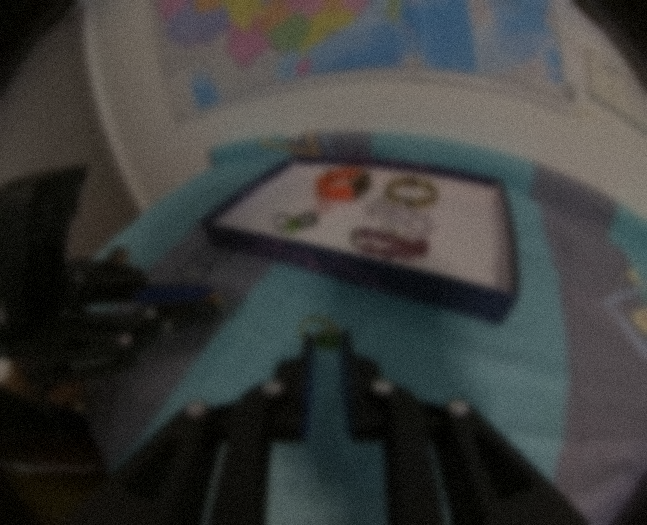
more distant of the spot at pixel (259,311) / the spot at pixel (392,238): The spot at pixel (392,238).
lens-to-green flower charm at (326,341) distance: 0.13 m.
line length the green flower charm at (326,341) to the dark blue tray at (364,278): 0.06 m.
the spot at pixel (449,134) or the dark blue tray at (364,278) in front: The dark blue tray at (364,278).
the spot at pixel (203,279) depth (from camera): 0.22 m.
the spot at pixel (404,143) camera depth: 0.32 m.
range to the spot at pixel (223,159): 0.52 m.
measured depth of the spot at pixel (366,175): 0.27 m.
